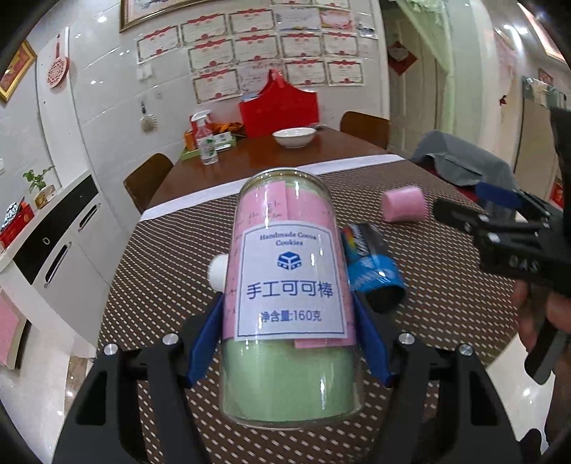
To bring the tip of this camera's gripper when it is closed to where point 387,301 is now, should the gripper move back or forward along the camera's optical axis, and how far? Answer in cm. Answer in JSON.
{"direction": "forward", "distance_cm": 9.2}

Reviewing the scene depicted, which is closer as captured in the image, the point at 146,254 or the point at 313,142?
the point at 146,254

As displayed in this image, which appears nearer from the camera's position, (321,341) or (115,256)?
(321,341)

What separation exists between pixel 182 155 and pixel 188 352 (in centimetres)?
108.6

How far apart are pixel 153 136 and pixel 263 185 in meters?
1.351

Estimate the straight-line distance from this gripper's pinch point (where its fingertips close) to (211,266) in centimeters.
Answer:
16.7

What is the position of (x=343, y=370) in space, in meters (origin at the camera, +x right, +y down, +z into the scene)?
(0.021, 0.050, 0.070)

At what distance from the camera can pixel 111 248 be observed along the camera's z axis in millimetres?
1126

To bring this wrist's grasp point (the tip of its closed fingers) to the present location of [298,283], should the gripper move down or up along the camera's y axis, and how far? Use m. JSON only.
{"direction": "up", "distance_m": 0.018}

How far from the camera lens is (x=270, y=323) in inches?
2.98

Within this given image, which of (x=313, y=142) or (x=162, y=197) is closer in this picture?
(x=162, y=197)

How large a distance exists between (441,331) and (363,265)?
0.447 feet

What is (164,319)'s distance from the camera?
0.262 m

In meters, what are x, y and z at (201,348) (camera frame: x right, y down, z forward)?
(-0.033, 0.042, 0.073)

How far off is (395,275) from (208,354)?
19.6 cm

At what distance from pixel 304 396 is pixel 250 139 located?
1130 millimetres

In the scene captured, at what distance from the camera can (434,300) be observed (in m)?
0.233

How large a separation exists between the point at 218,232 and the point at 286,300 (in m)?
0.356

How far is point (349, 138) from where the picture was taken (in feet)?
2.773

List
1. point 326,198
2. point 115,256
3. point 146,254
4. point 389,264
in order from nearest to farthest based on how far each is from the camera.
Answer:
point 326,198, point 389,264, point 146,254, point 115,256

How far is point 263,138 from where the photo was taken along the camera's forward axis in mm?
1004

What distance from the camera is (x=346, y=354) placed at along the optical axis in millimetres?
75

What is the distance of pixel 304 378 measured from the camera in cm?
6.5

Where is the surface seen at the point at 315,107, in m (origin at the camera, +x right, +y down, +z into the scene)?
(0.158, -0.724, 1.049)

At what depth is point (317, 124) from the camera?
1095 mm

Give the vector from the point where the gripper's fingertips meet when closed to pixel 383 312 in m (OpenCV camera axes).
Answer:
(0.115, 0.052, 0.101)

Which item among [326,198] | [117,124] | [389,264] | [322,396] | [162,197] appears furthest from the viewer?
[117,124]
